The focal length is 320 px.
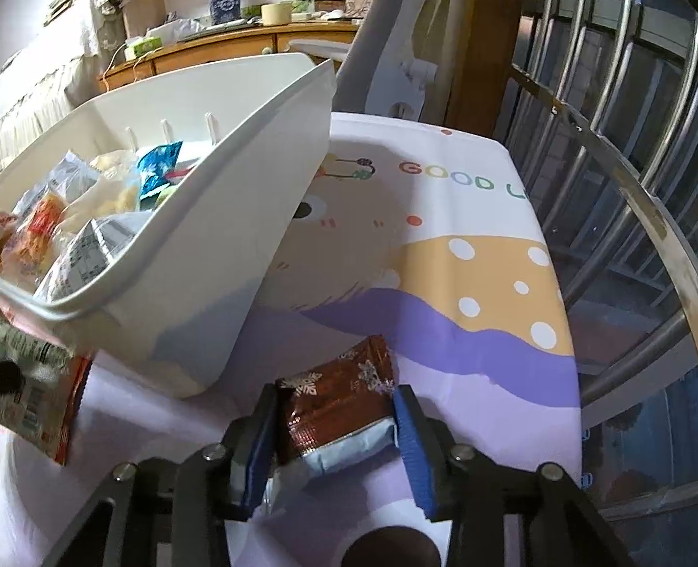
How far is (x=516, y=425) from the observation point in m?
0.119

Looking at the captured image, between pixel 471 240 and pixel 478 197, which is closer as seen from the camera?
pixel 471 240

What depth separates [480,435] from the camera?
4.62 inches

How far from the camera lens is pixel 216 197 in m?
0.092

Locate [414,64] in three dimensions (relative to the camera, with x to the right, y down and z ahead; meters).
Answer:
(0.125, -0.412, 0.469)

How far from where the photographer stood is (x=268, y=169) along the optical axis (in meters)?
0.129

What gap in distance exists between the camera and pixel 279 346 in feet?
0.468

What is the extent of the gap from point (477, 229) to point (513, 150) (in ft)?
1.545

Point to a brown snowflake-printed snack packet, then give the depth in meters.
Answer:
(336, 399), 0.106 meters

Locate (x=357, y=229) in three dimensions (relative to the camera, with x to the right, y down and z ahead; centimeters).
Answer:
(0.6, -3.4, 19.4)

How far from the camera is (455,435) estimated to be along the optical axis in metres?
0.118

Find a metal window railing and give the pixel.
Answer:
(643,216)

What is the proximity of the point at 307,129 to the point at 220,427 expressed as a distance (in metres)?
0.166

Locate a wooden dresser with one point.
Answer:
[234, 47]

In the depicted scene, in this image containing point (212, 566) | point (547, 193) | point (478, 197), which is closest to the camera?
point (212, 566)

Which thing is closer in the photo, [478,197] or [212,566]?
[212,566]

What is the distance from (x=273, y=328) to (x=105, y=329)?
9.1 cm

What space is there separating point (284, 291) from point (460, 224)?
0.412ft

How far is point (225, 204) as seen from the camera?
0.099 m

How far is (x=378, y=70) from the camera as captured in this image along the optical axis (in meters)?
0.380
